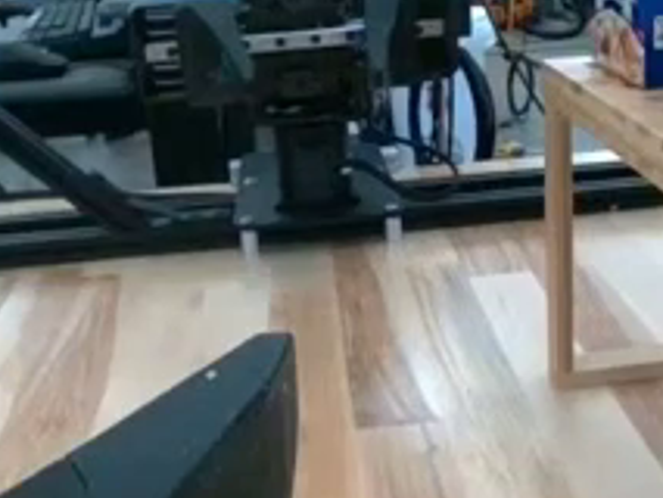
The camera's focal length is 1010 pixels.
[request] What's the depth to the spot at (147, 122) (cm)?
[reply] 115.3
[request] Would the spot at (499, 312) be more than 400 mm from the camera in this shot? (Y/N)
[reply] Y.
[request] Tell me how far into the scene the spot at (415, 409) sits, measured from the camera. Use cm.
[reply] 53.1
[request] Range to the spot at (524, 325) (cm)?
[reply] 61.3
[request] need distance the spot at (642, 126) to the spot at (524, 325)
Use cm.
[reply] 27.6
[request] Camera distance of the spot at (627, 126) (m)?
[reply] 0.366
